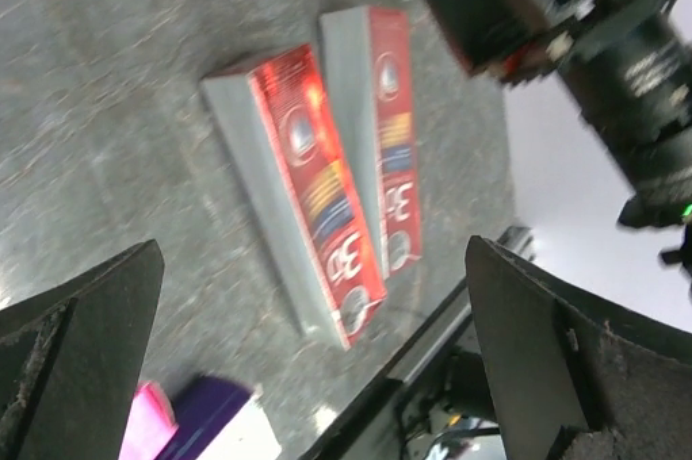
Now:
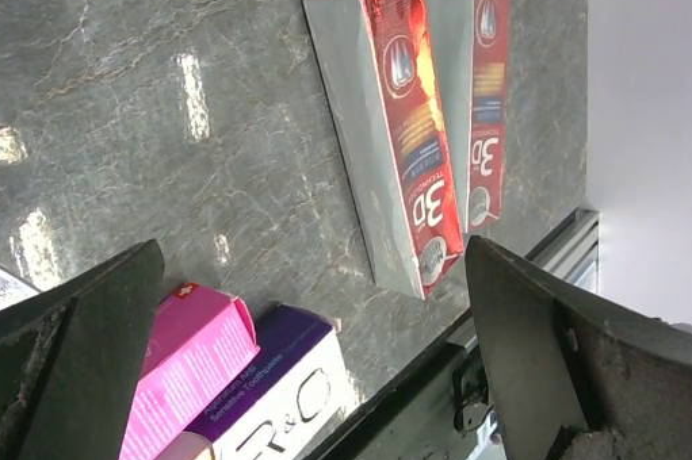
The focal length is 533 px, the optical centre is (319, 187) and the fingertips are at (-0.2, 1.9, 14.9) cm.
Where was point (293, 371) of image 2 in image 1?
[214, 443]
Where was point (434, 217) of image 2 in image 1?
[351, 268]
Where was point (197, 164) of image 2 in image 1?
[102, 253]
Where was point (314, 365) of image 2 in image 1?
[235, 436]
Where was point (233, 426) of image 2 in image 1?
out of view
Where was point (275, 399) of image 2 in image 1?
out of view
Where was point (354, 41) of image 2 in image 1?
[249, 119]
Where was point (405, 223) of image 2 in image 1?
[320, 281]
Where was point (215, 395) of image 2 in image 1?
out of view
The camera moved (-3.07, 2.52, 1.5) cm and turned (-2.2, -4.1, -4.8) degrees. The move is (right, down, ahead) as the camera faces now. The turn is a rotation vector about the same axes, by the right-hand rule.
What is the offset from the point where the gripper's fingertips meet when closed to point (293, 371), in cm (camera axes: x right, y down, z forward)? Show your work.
Same point in image 1: (214, 443)
Lens distortion: small
Corrected for the turn = (214, 443) rotated by (2.2, 4.1, 4.8) degrees = (235, 407)
Parallax in x = 235 - 293 = -58 px
Pixels from centre = 235 - 319 = -84 px
Depth = (focal length × move right - pixels from centre × move ahead) / parallax = (533 × (-3.07) - (-84) × 1.5) / (-58) = (-1636.31 - (-126)) / (-58) = -1510.31 / (-58) = 26.0 cm
Right of the camera = (x - centre x) × depth / focal length = (293 - 319) × 26.0 / 533 = -1.3 cm
Down from the camera = (y - centre y) × depth / focal length = (371 - 187) × 26.0 / 533 = 9.0 cm
Offset = (right, down, depth) - fingertips = (-1.3, 9.0, 26.0) - (-0.2, 1.9, 14.9) = (-1.1, 7.1, 11.1) cm
Would the fingertips close on that exact spot? no
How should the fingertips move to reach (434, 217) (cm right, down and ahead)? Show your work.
Same point in image 1: (351, 268)
Lens distortion: small
Corrected for the turn = (351, 268) rotated by (2.2, 4.1, 4.8) degrees = (383, 252)
Parallax in x = 383 - 434 = -51 px
Pixels from centre = 383 - 319 = 64 px
Depth = (focal length × move right - pixels from centre × move ahead) / parallax = (533 × (-3.07) - 64 × 1.5) / (-51) = (-1636.31 - 96) / (-51) = -1732.31 / (-51) = 34.0 cm
Right of the camera = (x - centre x) × depth / focal length = (434 - 319) × 34.0 / 533 = 7.3 cm
Down from the camera = (y - centre y) × depth / focal length = (217 - 187) × 34.0 / 533 = 1.9 cm
Offset = (right, down, depth) - fingertips = (7.3, 1.9, 34.0) - (-0.2, 1.9, 14.9) = (7.5, 0.0, 19.1) cm
Would the fingertips close on that exact spot? no
